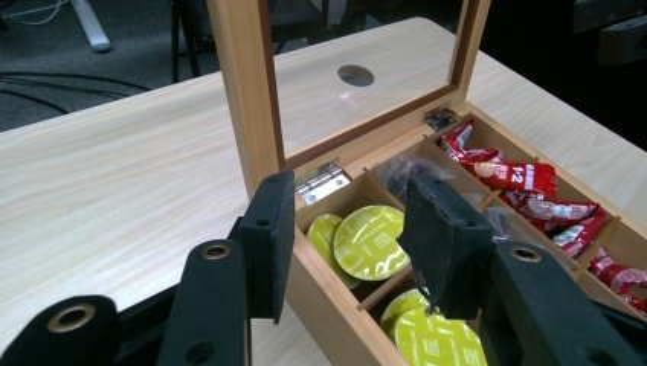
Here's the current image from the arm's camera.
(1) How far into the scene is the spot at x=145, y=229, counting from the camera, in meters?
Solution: 0.261 m.
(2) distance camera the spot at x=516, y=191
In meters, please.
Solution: 0.244 m.
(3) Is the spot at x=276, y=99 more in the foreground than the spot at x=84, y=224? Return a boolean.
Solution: True
